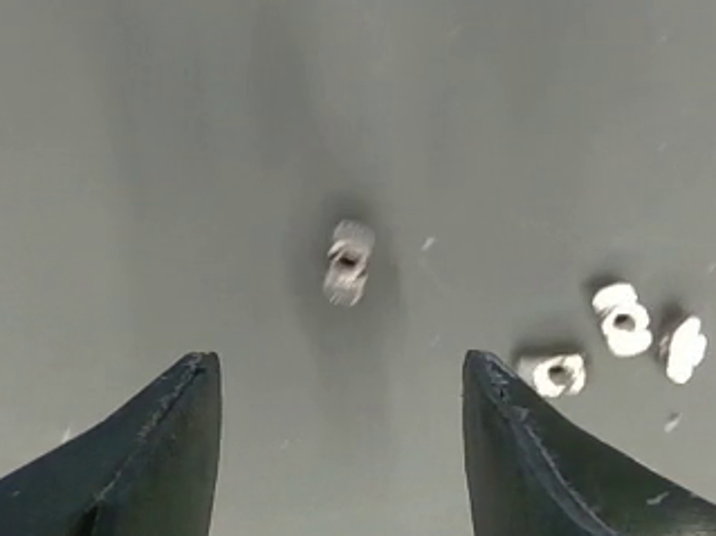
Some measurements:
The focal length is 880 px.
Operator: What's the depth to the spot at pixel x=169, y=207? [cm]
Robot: 17.2cm or so.
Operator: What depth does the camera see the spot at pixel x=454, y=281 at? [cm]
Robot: About 17.8cm.
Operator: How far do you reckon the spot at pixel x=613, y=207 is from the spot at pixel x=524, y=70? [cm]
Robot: My estimate is 3.3cm.
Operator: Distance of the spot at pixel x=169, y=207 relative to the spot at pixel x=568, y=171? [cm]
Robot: I'd say 7.9cm.
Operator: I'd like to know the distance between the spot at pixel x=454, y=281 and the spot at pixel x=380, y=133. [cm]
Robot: My estimate is 3.4cm.
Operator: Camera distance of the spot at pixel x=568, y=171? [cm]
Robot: I'd say 17.2cm.
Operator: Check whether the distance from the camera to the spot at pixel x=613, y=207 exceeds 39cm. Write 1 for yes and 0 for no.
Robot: 0
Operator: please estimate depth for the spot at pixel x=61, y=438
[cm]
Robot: It's roughly 18.6cm from the lens.
